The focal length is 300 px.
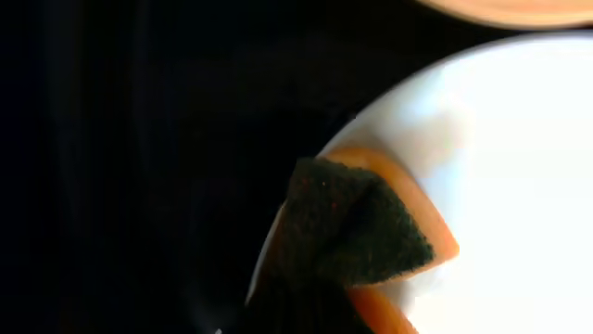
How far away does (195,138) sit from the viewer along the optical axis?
0.316 ft

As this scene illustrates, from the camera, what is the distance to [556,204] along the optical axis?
10.4 centimetres

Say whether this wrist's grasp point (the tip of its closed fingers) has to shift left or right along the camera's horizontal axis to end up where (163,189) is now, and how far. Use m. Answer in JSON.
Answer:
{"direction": "left", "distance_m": 0.043}

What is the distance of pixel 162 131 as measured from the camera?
0.096 meters

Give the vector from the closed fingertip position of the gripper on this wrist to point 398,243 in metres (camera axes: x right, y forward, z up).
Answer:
(0.034, 0.006, 0.008)

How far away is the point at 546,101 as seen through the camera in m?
0.097

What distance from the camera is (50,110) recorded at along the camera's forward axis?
94 mm

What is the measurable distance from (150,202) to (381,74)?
0.086 meters

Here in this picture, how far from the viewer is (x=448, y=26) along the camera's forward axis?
0.316 feet

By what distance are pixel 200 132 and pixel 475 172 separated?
0.093 meters

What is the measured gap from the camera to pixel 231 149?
0.319 feet

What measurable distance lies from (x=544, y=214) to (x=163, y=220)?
0.131 meters

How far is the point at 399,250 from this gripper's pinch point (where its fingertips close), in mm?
36

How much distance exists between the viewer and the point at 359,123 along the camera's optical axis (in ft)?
0.322

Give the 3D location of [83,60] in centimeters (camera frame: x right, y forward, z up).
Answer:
(-6.7, 9.3, 3.3)

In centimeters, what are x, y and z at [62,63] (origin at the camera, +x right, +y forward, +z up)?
(-7.4, 9.3, 3.2)

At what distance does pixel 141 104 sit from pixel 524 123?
0.125m

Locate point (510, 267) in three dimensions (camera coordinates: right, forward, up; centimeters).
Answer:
(7.6, 10.7, -3.6)

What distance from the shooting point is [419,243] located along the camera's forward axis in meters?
0.102

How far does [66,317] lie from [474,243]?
0.471 ft

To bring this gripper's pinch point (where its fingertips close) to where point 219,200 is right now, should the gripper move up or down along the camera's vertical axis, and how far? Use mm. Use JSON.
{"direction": "up", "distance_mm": 23}

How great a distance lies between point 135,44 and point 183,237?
63 mm
